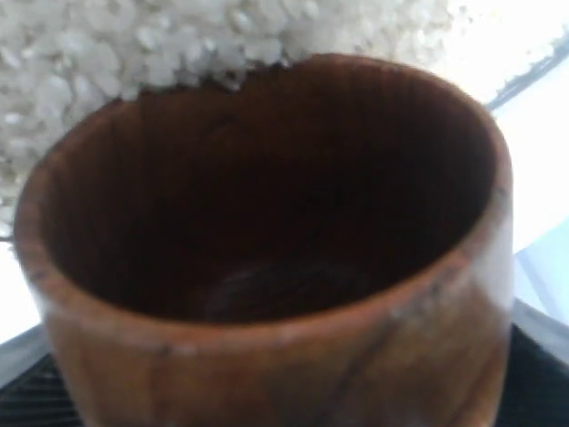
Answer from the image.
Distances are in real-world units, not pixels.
I'd like to know the distance between point (524, 202) and point (522, 191). 0.023 meters
Tell me if point (528, 348) is farther away than point (566, 245). Reply YES or NO. NO
Point (522, 191) — depth? 0.302 meters
How far back from the lens is point (538, 125)? 0.226 meters
If you measured straight from point (566, 245) to point (512, 131) with a ruler, what would you get? 0.414 meters
Which one is deeper in the image, point (512, 131) or point (524, 202)? Point (524, 202)
Say whether point (558, 239) is located less than 0.29 meters from the camera that shot this. Reply YES or NO. NO
